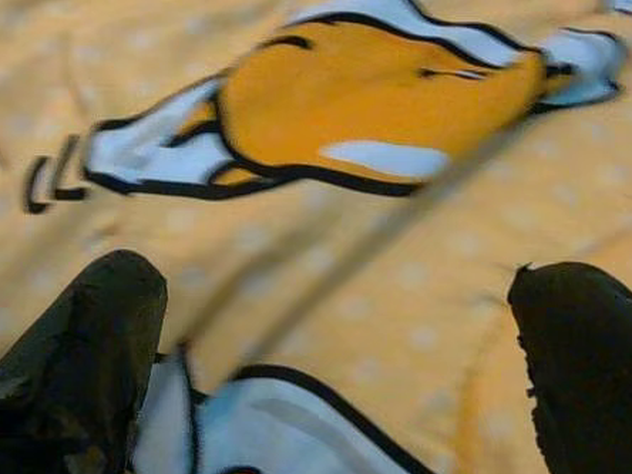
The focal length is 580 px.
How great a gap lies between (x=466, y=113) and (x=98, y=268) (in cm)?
19.6

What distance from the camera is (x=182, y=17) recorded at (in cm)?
28.7

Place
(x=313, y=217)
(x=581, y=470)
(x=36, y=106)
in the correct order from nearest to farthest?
1. (x=581, y=470)
2. (x=313, y=217)
3. (x=36, y=106)

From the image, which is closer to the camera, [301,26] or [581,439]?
[581,439]

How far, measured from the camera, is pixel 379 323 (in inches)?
9.10

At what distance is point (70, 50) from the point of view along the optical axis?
274 millimetres

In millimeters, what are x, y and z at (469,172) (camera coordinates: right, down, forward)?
(67, -28, 252)

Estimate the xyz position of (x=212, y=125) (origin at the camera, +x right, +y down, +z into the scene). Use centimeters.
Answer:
(-4.4, -4.7, 23.9)

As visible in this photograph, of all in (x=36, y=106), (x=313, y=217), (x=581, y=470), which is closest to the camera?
(x=581, y=470)

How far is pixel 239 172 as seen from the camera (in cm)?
23.0

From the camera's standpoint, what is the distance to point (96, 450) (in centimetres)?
6.6

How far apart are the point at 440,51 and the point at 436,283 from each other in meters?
0.122

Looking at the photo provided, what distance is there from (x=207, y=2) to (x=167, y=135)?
9.8cm

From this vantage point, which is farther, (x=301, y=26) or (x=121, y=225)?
(x=301, y=26)

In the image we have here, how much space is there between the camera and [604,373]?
0.251ft

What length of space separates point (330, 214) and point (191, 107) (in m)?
0.081

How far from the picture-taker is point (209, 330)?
22.8 cm

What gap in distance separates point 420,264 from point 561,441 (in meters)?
0.153

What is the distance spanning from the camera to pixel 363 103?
0.251m

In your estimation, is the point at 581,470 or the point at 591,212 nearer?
the point at 581,470

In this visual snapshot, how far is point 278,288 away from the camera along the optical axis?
22.5cm

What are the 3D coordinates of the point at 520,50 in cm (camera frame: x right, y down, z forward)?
(10.4, -9.5, 29.4)

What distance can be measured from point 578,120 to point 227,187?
6.75 inches
